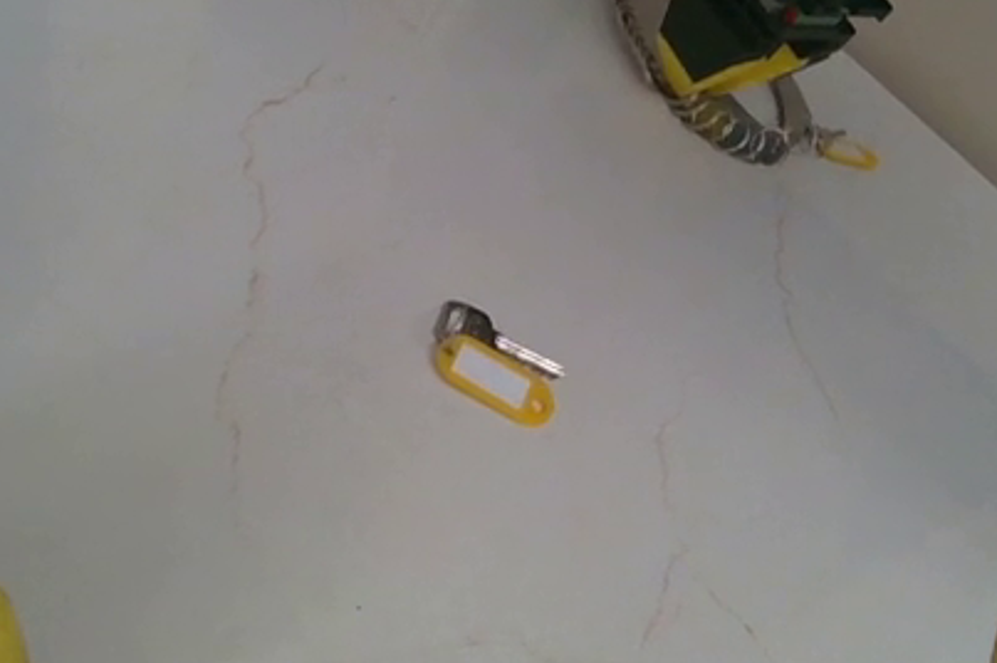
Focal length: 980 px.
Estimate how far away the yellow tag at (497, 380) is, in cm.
36.5
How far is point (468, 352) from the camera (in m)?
0.363
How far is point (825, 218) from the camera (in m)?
0.537
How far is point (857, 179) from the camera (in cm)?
58.2
